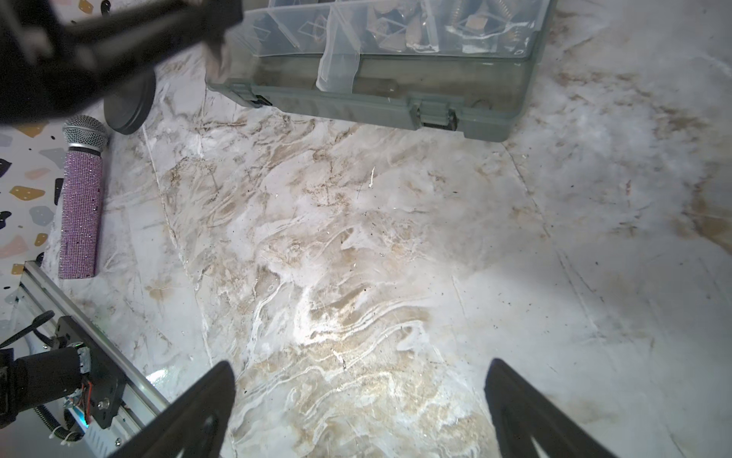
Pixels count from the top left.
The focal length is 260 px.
For a straight-on approach to the smoky-grey organizer box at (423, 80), shift the end effector 5.3 cm right and 9.5 cm up.
To be level with the smoky-grey organizer box, the gripper must still advance 19.2 cm.
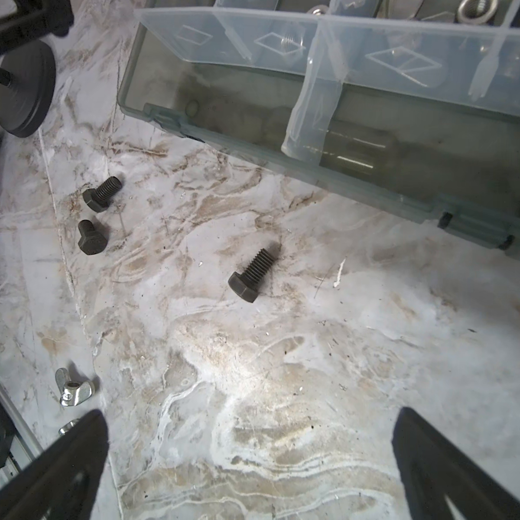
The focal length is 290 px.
To be level with the black screw at (244, 282), the gripper must still advance 10.7 cm.
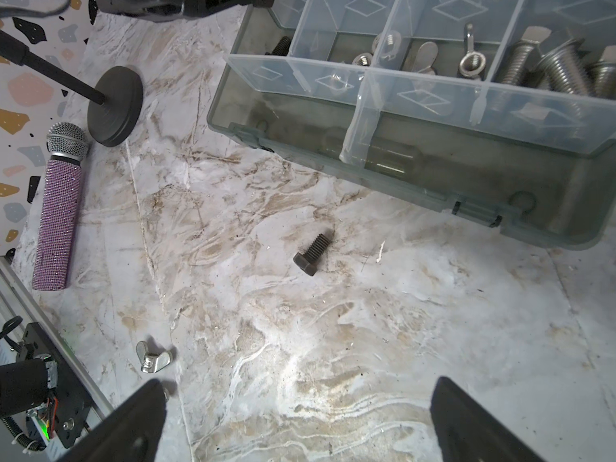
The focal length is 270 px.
To be level with the black screw at (306, 260), the gripper must still advance 13.8 cm.
